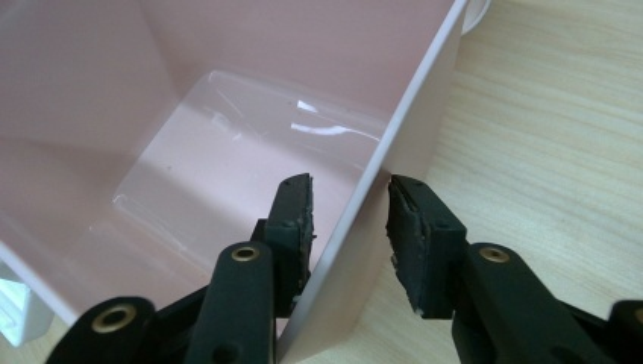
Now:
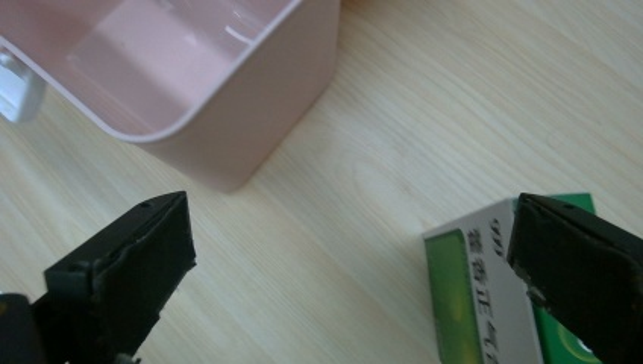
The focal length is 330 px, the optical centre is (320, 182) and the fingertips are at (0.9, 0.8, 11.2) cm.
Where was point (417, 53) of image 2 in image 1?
[534, 89]
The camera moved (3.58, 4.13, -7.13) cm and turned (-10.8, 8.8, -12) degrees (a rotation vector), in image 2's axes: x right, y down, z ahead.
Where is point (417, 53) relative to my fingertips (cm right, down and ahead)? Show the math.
Match in image 1: (534, 89)
Lens distortion: small
With the camera's turn undone = (534, 89) rotated by (10.8, -8.8, 12) degrees = (498, 71)
Disparity in x = 498 - 417 = 81 px
Pixels from centre = 498 - 320 = 178 px
Depth = (focal length × move right - pixels from centre × move ahead) / disparity = (330 × 3.58 - 178 × (-7.13)) / 81 = (1181.4 - (-1269.14)) / 81 = 2450.54 / 81 = 30.3 cm
Right of the camera ≈ 9.0 cm
Down from the camera ≈ -11.9 cm
From the fingertips = (right, down, depth) - fingertips = (9.0, -11.9, 30.3) - (0.9, 0.8, 11.2) = (8.1, -12.7, 19.1) cm
Between the fingers? no
